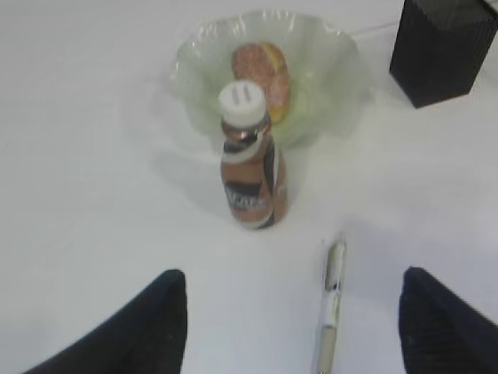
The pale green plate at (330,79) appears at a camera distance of 20.4 inches.
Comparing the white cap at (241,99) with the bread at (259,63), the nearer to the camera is the white cap.
